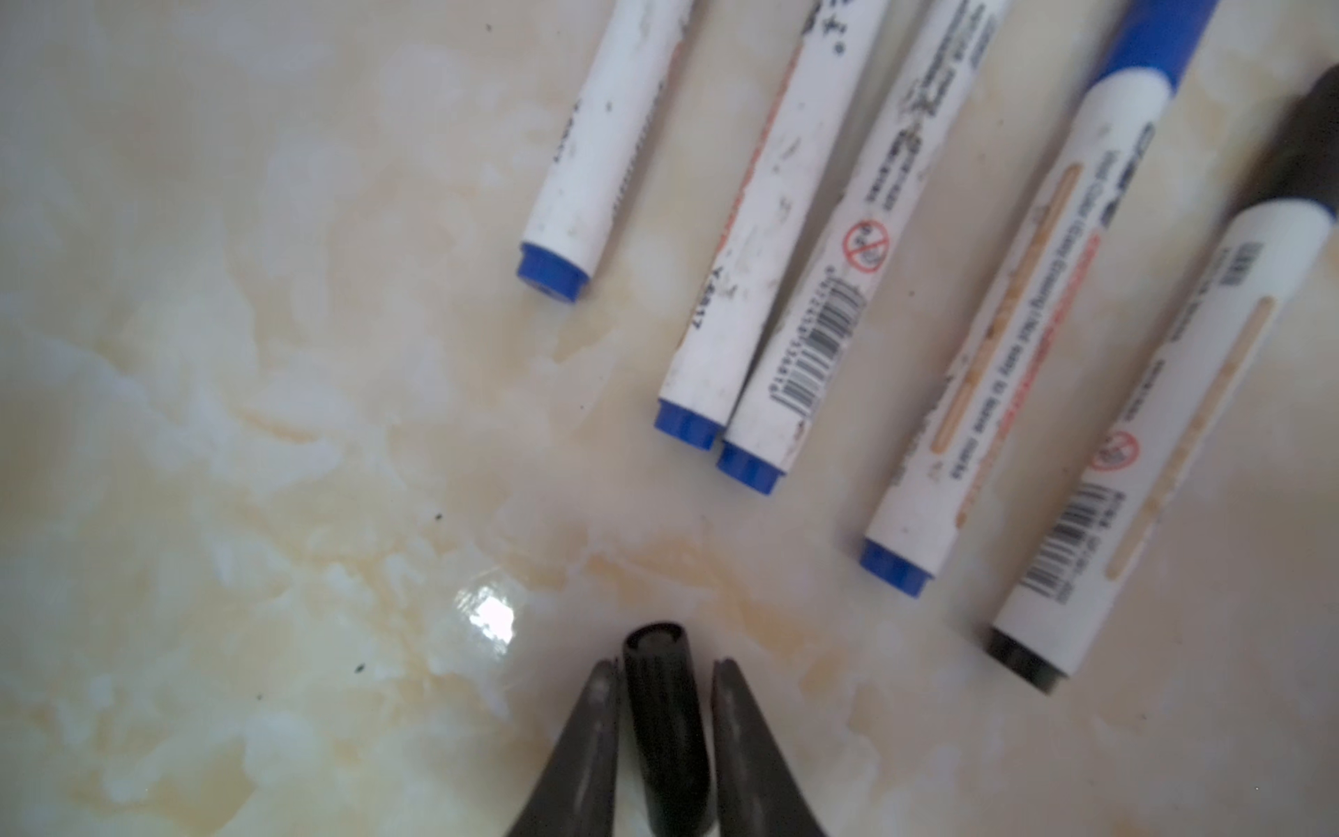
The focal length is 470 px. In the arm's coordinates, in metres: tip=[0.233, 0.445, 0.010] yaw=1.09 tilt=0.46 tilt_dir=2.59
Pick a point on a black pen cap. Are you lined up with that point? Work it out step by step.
Black pen cap: pixel (662, 725)
Where the gripper would land: (660, 688)
Offset right in the picture ~ 0.000 m
Offset up in the picture ~ -0.002 m
Picture right, in the arm's axes = (cos(yaw), sin(yaw)) = (cos(1.09), sin(1.09)) = (0.462, 0.887)
Picture up, in the arm's axes = (-sin(yaw), cos(yaw)) = (-0.887, 0.462)
Move = offset right * picture right + offset up * picture up = 0.000 * (0.462, 0.887) + (-0.002) * (-0.887, 0.462) = (0.002, -0.001) m
Goal = tip + move = (0.233, 0.445) + (0.002, -0.001) = (0.235, 0.444) m
Distance to move = sqrt(0.002**2 + (-0.001)**2) = 0.002 m
Lined up (within 0.02 m)? 0.002 < 0.02, so yes
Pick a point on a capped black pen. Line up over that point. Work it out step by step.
Capped black pen: pixel (1159, 434)
Where the gripper would land: (660, 688)
Offset right in the picture ~ 0.098 m
Offset up in the picture ~ 0.049 m
Picture right, in the arm's axes = (cos(yaw), sin(yaw)) = (cos(1.09), sin(1.09)) = (0.462, 0.887)
Picture up, in the arm's axes = (-sin(yaw), cos(yaw)) = (-0.887, 0.462)
Move = offset right * picture right + offset up * picture up = 0.098 * (0.462, 0.887) + 0.049 * (-0.887, 0.462) = (0.002, 0.110) m
Goal = tip + move = (0.233, 0.445) + (0.002, 0.110) = (0.235, 0.555) m
Distance to move = sqrt(0.002**2 + 0.110**2) = 0.110 m
Lined up before moving (within 0.02 m)? 0.110 >= 0.02, so no
